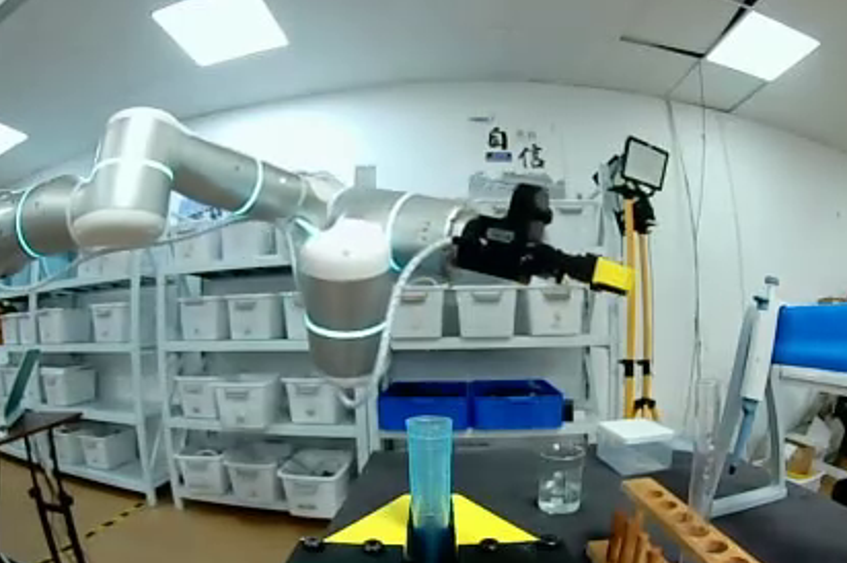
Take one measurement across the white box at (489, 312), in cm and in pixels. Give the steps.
Physical size ≈ 24.5 cm
Edge pixels: (459, 312), (514, 312)
Size in the image = 514 − 459 = 55 px
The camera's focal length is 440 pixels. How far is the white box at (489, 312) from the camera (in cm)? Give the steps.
Distance = focal length × physical size ÷ size in the image = 440 × 24.5 ÷ 55 = 196.0 cm
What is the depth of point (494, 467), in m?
0.739
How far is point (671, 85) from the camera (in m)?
2.247
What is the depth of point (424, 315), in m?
1.928
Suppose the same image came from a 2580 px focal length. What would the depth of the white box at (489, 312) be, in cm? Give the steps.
Distance = focal length × physical size ÷ size in the image = 2580 × 24.5 ÷ 55 = 1149.3 cm
